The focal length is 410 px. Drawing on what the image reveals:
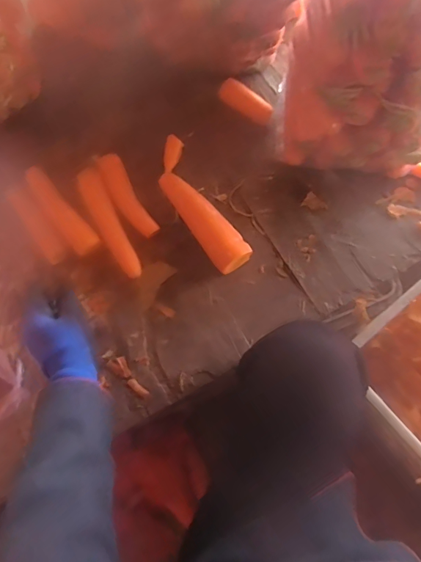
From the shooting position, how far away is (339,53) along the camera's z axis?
495mm

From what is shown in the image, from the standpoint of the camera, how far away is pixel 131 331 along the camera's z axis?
0.610m

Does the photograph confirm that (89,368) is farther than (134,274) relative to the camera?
No

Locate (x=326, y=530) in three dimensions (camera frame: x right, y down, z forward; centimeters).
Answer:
(11.6, 25.0, 41.3)

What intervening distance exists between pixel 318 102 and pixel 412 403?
1.617ft

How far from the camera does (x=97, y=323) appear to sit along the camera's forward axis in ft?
1.997

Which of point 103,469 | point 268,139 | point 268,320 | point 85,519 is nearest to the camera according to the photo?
point 85,519

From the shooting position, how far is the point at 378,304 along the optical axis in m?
0.625

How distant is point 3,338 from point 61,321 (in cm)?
19.9

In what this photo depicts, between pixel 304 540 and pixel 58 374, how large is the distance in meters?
0.301

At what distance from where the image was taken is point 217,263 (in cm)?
59.8

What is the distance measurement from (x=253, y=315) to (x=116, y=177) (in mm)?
303

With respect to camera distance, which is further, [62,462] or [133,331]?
[133,331]

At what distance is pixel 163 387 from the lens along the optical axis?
57.4cm

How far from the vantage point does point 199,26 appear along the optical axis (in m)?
0.669

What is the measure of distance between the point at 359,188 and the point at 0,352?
610mm

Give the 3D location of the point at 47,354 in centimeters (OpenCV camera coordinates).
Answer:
(-18.3, 8.2, 46.2)

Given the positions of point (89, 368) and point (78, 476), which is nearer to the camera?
point (78, 476)

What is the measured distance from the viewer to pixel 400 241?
25.35 inches

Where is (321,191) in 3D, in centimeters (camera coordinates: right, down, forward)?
(18.3, -14.7, 67.9)

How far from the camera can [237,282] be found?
62.5 cm

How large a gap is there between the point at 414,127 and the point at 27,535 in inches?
24.33

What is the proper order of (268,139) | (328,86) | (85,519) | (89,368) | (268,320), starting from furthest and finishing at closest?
(268,139) > (268,320) > (328,86) > (89,368) > (85,519)
